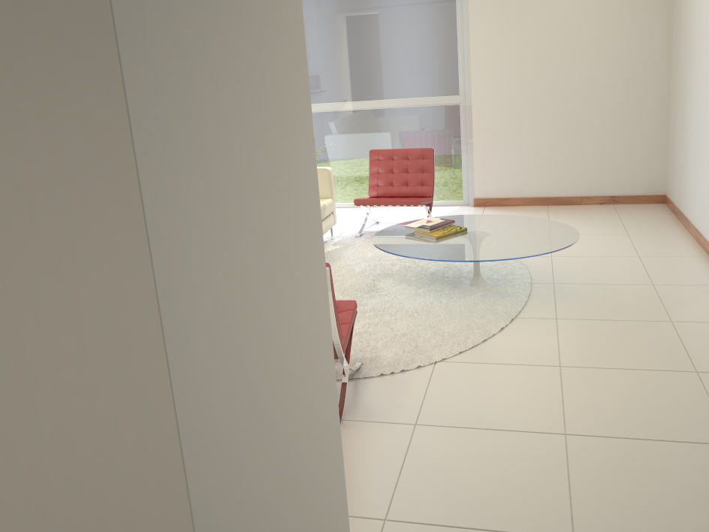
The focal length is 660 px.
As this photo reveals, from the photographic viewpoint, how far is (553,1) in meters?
6.81

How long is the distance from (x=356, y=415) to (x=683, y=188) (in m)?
4.52

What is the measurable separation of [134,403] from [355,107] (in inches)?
274

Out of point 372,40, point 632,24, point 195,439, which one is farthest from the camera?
point 372,40

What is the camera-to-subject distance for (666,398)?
331cm

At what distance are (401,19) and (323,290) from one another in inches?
245

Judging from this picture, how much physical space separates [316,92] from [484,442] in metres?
5.64

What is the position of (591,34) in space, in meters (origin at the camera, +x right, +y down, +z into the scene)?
(2.49, -2.43, 6.82)

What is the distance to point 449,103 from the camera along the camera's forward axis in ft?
24.5

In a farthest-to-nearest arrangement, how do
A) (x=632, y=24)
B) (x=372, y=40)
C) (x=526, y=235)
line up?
1. (x=372, y=40)
2. (x=632, y=24)
3. (x=526, y=235)

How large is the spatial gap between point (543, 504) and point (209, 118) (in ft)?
7.00

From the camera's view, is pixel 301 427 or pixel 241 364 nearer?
pixel 241 364

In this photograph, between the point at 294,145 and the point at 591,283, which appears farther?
the point at 591,283

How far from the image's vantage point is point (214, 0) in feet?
3.91

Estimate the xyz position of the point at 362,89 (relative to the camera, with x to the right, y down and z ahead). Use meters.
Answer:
(0.09, -2.07, 7.67)

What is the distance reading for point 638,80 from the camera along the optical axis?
22.4 ft

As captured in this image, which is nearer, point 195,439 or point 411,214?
point 195,439

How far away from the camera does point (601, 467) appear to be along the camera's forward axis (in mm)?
2836

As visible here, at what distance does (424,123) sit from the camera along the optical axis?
761cm

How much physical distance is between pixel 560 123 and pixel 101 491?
685cm

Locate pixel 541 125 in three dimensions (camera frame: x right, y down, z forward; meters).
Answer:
(2.06, -1.55, 7.23)

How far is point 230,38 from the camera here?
126 centimetres

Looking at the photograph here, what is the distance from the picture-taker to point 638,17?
6.66m
